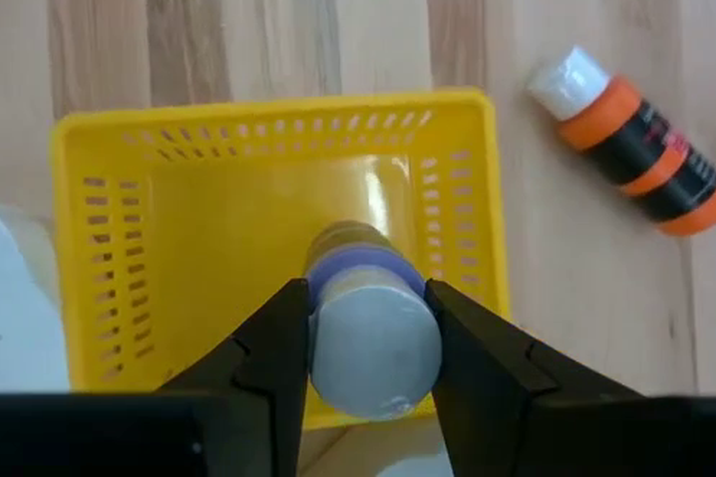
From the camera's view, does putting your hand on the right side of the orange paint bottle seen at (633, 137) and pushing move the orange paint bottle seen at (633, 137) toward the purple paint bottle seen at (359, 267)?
yes
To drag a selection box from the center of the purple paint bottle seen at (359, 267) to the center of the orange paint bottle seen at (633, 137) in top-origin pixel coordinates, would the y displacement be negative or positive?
negative
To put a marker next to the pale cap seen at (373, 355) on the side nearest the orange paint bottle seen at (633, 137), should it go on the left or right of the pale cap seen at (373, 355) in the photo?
right
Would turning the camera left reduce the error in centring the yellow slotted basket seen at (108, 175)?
yes
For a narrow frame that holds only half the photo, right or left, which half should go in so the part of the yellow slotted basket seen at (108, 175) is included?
left
